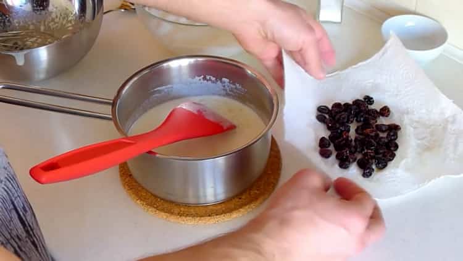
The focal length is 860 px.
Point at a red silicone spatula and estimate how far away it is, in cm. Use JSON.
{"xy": [134, 145], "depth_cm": 94.0}
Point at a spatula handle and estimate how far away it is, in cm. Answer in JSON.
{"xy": [90, 159], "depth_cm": 91.7}
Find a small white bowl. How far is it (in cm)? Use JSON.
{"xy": [417, 36], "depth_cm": 120.0}
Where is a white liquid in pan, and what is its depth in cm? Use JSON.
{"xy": [210, 142], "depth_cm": 103.8}
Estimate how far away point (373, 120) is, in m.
1.073
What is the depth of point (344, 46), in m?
1.225
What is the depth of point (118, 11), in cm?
134.9
